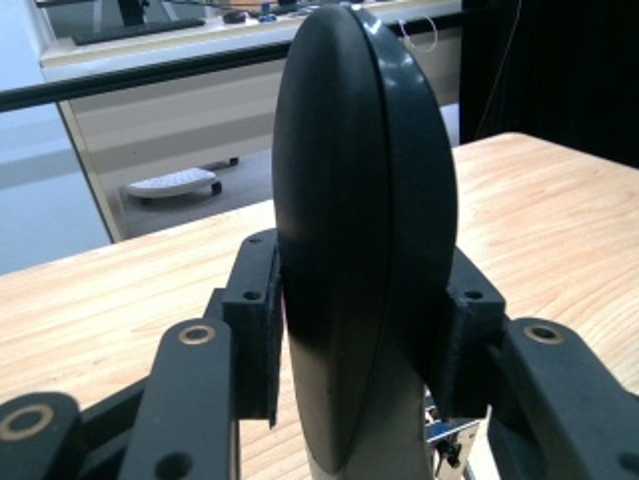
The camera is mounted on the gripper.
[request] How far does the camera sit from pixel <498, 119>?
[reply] 146 cm
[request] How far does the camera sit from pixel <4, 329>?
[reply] 41 cm
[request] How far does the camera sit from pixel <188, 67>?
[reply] 107 cm
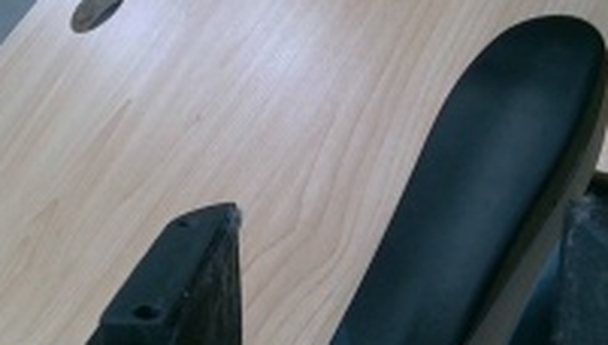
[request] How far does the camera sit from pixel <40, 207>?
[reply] 38 cm
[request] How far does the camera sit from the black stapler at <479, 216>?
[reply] 14 cm
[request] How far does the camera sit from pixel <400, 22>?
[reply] 32 cm
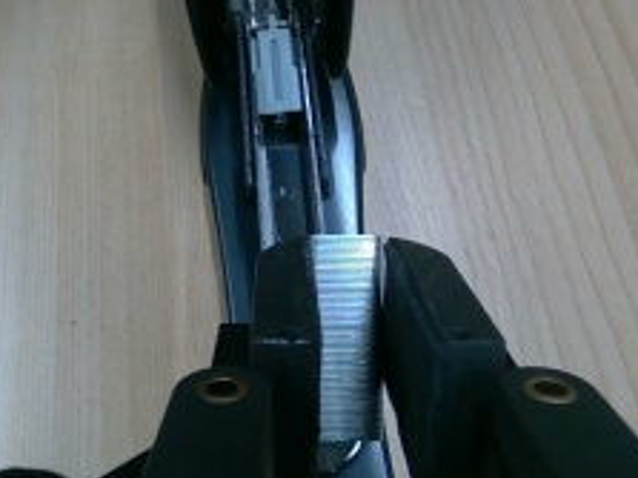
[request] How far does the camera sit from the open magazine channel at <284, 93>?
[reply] 17 cm
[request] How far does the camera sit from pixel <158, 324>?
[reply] 19 cm
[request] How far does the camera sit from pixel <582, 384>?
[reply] 7 cm
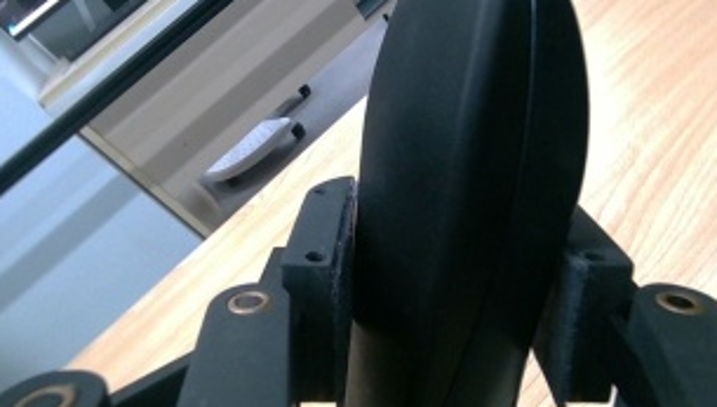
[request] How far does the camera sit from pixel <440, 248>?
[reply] 7 cm
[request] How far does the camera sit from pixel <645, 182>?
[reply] 29 cm
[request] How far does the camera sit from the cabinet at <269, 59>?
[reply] 153 cm
